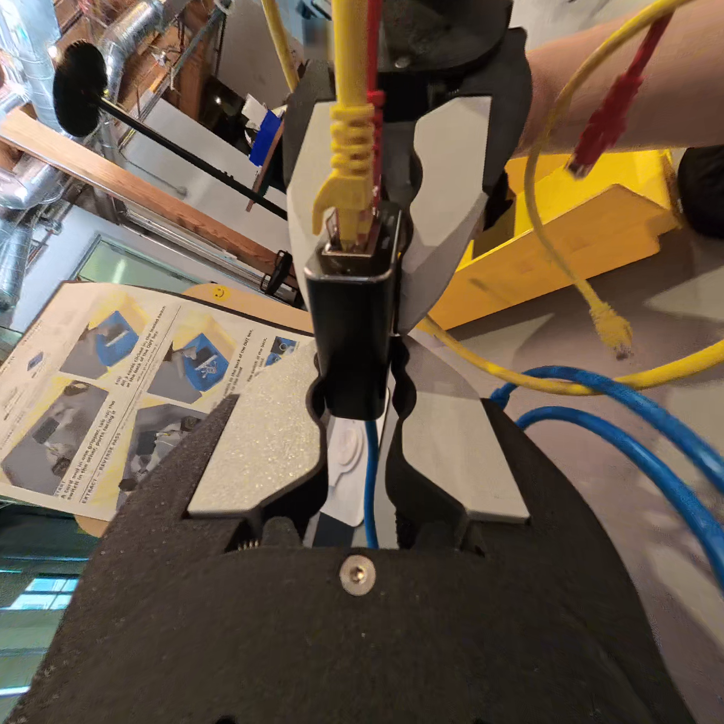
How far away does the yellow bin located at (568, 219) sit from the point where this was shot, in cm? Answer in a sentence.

The estimated depth of the yellow bin located at (568, 219) from the camera is 24 cm.

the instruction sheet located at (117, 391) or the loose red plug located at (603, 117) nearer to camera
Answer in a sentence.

Between the instruction sheet located at (117, 391) and the loose red plug located at (603, 117), the one closer to the camera is the loose red plug.

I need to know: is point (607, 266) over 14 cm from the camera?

yep

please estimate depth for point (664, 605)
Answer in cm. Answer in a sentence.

In this image, the depth of point (664, 605) is roughly 19 cm.

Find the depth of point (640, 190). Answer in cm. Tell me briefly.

Along the camera's viewing axis, point (640, 190) is 24 cm out.

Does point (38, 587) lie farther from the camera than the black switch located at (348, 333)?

yep

